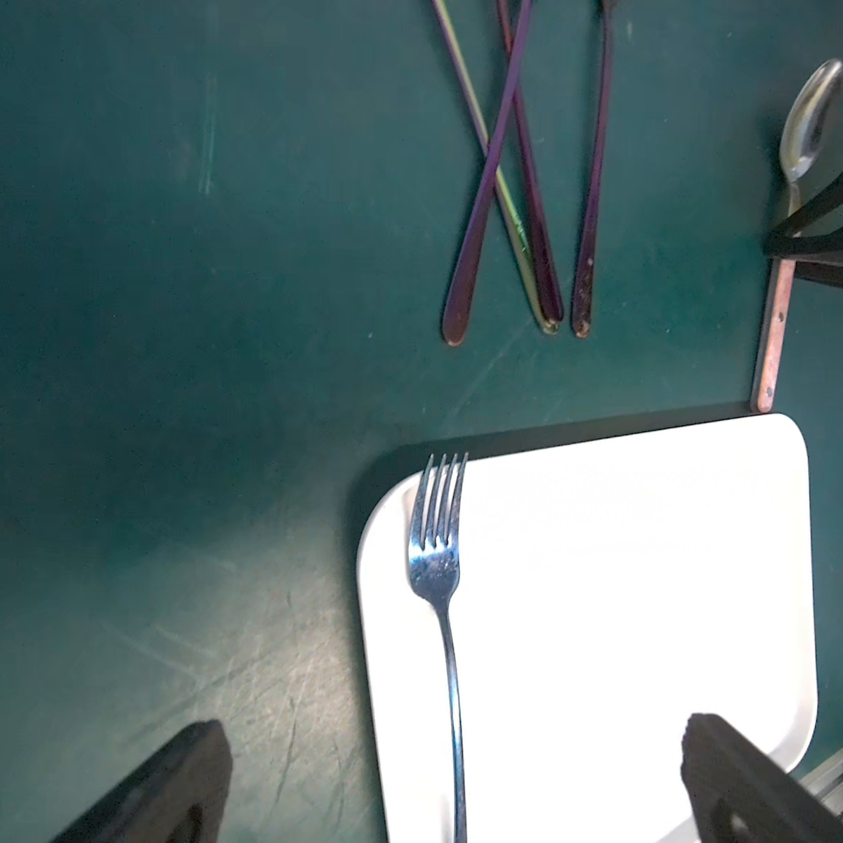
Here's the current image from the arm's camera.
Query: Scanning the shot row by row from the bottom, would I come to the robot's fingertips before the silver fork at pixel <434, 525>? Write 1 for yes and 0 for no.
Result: 1
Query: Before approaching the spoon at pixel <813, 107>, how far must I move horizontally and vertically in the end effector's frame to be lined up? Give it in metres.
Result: right 0.216 m, up 0.124 m
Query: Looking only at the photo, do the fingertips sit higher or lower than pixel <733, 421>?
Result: lower
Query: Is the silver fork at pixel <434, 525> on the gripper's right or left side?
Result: left
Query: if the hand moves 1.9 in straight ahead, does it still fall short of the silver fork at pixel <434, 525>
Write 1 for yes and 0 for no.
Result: 1
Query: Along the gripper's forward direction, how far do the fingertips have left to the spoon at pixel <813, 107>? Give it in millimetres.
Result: 276 mm
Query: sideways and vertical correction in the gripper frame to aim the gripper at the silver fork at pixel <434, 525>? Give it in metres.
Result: left 0.010 m, down 0.029 m
